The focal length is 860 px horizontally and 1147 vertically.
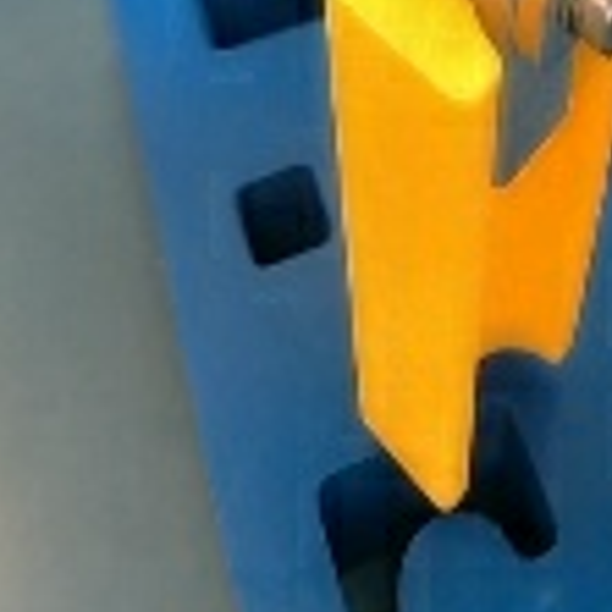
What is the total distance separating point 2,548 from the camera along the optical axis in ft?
0.851

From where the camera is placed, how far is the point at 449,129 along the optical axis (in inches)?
4.61

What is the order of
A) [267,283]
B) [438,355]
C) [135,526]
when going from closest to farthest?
[438,355] → [267,283] → [135,526]

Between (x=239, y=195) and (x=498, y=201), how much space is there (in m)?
0.095

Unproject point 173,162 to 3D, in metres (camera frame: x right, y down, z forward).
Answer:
(-0.037, -0.031, 0.251)

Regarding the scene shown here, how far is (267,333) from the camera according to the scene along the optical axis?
0.225 metres

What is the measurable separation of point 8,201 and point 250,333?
0.130 m

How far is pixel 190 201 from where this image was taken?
0.245 metres

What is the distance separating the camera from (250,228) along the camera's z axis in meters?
0.256

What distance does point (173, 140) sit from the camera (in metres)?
0.255

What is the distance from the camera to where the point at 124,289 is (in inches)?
11.63

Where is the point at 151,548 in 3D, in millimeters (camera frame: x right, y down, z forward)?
(-43, 52, 256)

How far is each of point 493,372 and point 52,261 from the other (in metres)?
0.160

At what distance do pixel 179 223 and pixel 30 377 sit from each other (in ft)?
0.243

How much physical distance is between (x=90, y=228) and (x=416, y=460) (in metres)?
0.162

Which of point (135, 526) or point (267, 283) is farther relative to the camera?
point (135, 526)

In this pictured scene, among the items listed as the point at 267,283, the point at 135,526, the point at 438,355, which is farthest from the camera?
the point at 135,526

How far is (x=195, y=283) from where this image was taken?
0.233 meters

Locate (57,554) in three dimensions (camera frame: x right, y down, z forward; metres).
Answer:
(-0.070, 0.053, 0.257)

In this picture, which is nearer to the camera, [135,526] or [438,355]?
[438,355]

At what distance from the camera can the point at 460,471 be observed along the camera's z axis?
0.181 metres
